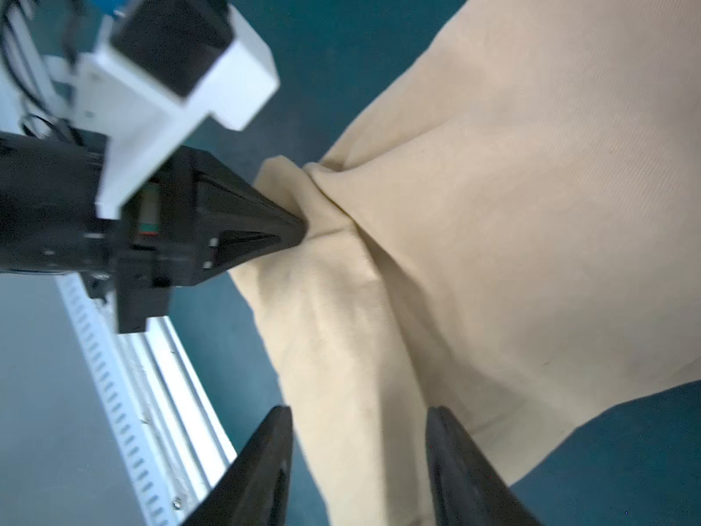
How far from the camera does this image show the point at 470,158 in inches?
6.37

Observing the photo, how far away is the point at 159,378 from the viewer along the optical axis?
0.288m

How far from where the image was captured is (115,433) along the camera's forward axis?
1.007 feet

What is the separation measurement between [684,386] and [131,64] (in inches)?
10.88

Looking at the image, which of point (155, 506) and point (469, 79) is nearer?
point (469, 79)

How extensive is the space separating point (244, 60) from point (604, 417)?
239 millimetres

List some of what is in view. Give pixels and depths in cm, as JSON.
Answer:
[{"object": "pants", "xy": [515, 227], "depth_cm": 16.1}]

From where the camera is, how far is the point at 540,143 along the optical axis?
0.492 ft

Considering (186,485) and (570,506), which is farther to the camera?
(186,485)

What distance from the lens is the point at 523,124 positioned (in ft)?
0.501

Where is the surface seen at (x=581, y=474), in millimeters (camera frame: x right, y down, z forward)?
(131, 112, 170)

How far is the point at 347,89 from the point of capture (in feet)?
0.728

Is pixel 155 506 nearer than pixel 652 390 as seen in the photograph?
No

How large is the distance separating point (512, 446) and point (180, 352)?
278 mm

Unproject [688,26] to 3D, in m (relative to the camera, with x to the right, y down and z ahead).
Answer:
(0.151, -0.099, 0.134)

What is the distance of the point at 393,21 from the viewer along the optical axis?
0.695 feet

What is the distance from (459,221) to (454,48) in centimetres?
9.4

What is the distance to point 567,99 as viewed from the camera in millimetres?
147
